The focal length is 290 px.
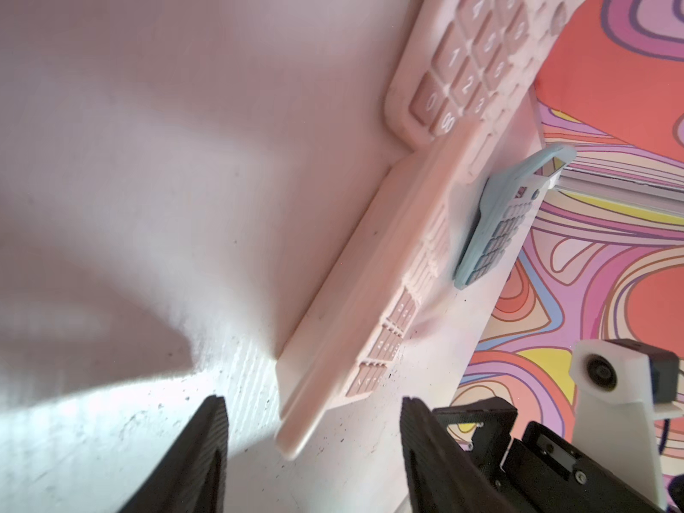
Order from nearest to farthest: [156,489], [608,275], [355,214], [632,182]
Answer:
[156,489]
[355,214]
[632,182]
[608,275]

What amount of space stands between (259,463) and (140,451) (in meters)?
0.076

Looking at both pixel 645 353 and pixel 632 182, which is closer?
pixel 645 353

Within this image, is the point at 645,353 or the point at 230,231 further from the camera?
the point at 645,353

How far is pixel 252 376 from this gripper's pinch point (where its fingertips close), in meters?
0.045

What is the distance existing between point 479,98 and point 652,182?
22.31 inches

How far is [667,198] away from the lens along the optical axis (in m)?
0.498

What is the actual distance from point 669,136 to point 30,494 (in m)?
0.569

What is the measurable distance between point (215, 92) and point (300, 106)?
29 mm

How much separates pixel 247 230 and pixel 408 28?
10.2 cm

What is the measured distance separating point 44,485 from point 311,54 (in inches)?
5.50

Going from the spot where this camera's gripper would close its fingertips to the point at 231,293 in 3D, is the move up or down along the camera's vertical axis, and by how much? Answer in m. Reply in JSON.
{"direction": "up", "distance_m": 0.037}

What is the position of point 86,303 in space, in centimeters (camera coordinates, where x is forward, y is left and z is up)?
(6.9, 6.3, -1.1)

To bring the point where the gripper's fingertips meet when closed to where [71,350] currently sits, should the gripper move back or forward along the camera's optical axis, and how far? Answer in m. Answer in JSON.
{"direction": "back", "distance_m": 0.026}

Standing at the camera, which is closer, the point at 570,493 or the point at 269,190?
the point at 269,190

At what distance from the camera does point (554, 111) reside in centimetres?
36.9

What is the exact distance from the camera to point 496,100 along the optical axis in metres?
0.160

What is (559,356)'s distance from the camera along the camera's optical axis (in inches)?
23.10

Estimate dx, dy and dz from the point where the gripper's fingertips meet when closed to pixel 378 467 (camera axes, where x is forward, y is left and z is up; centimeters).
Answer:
(26.3, -4.8, -19.4)

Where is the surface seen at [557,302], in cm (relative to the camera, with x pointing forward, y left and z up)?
(59.2, -42.8, -8.6)

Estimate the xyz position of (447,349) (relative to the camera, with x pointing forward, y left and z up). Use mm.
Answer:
(406, -145, -120)

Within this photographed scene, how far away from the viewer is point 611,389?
0.654 ft

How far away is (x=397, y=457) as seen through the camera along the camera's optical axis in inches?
3.02

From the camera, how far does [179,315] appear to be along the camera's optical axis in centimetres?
8.8

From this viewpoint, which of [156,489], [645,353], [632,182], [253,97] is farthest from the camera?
[632,182]

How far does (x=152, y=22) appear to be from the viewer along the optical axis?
0.193 ft

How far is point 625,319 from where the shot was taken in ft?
1.748
